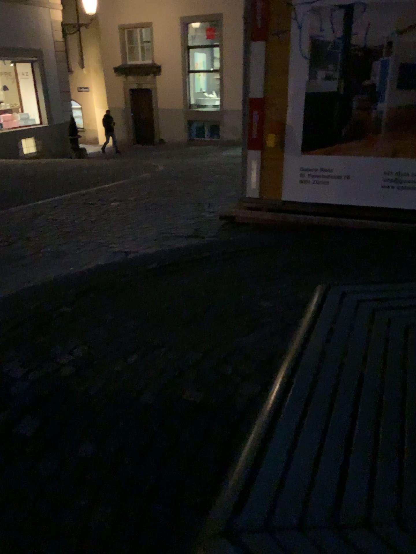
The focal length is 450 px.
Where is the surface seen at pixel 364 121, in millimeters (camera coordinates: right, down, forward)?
(1476, -1411, 4277)

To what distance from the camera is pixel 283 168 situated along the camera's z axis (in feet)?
15.4

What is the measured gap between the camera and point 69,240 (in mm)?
4719

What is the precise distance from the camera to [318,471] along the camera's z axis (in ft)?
3.92

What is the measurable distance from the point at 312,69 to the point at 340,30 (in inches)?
15.3

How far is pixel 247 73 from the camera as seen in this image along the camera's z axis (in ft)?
14.8

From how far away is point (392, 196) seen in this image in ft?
14.4

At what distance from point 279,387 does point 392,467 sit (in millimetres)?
398

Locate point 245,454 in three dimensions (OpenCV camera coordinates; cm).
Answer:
(10, 48, 118)

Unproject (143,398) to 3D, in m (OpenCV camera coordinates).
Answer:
(-0.29, 0.57, 2.05)

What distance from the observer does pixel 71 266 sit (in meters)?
4.02

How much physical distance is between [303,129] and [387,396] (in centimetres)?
357

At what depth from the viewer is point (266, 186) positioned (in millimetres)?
4957

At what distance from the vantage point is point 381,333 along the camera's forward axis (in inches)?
70.3

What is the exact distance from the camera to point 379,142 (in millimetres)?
4281

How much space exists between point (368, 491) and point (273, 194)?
13.3 feet

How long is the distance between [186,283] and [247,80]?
2.41m
